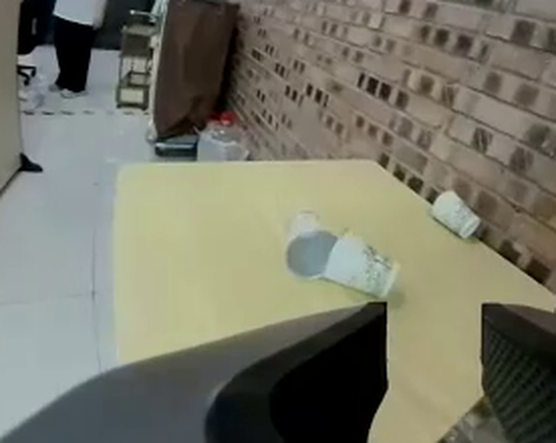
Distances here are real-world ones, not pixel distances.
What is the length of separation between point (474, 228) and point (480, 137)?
0.634 feet

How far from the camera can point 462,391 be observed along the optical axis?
291 millimetres

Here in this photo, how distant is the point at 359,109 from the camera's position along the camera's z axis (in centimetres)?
85.1

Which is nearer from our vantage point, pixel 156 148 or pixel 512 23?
pixel 512 23

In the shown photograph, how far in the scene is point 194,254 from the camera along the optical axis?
17.89 inches

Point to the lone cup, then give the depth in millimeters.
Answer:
(458,214), 527 millimeters

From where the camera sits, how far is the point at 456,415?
26.9cm

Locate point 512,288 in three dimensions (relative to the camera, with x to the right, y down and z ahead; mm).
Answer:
(381, 138, 419)

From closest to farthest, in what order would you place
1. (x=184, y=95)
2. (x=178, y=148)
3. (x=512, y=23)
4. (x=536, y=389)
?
(x=536, y=389) → (x=512, y=23) → (x=184, y=95) → (x=178, y=148)

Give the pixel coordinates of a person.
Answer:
(89,1)

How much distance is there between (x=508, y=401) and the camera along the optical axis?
2.87 inches

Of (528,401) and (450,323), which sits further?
(450,323)

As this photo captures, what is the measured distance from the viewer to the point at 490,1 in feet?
1.328

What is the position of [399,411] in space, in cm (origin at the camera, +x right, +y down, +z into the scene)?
(10.4, 20.1, 28.3)

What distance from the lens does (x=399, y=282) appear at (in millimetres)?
438

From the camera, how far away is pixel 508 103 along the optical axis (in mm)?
424

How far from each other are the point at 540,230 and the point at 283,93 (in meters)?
1.186

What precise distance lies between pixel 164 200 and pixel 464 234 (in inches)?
21.54

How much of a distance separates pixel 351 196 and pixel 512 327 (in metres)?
0.579
